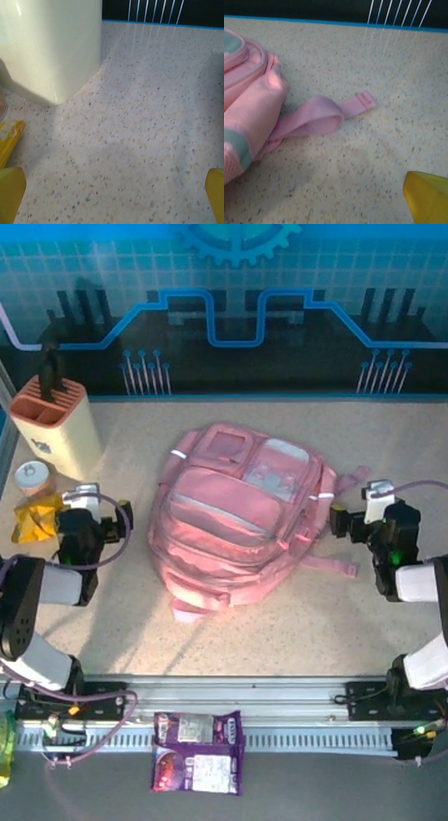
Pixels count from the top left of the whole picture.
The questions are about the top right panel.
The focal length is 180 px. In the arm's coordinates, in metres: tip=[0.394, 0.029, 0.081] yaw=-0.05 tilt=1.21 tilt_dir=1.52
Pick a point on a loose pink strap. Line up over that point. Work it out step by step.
Loose pink strap: pixel (313, 119)
Spot straight below the gripper: (310, 217)
Error right in the picture ≈ 0.002 m
Error up in the picture ≈ 0.071 m
Picture right, in the arm's axes = (cos(yaw), sin(yaw)) = (cos(-0.05), sin(-0.05)) = (0.999, -0.050)
Picture up, in the arm's axes = (-sin(yaw), cos(yaw)) = (0.050, 0.999)
Move = error right × picture right + error up × picture up = 0.002 × (0.999, -0.050) + 0.071 × (0.050, 0.999) = (0.006, 0.071) m
Goal = tip + move = (0.394, 0.029) + (0.006, 0.071) = (0.400, 0.100) m
Length of the move = √(0.006² + 0.071²) = 0.071 m
Lined up already (within 0.02 m)? 0.071 ≥ 0.02, so no
